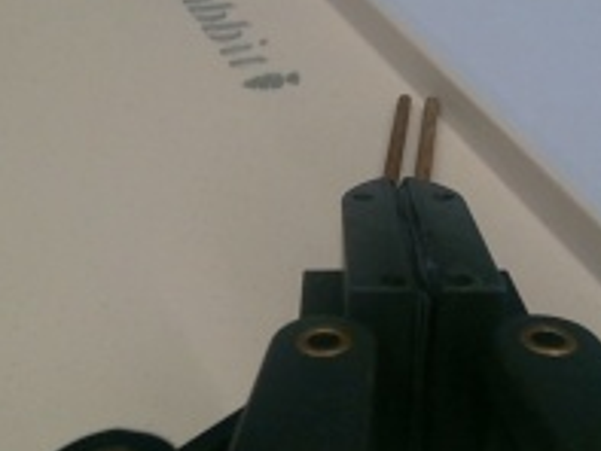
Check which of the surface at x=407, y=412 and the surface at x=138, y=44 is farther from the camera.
The surface at x=138, y=44
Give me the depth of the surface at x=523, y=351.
About 69 mm
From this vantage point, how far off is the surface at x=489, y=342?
About 73 mm
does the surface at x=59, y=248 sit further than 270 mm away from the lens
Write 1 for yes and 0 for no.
0
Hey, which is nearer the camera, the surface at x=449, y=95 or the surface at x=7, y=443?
The surface at x=7, y=443
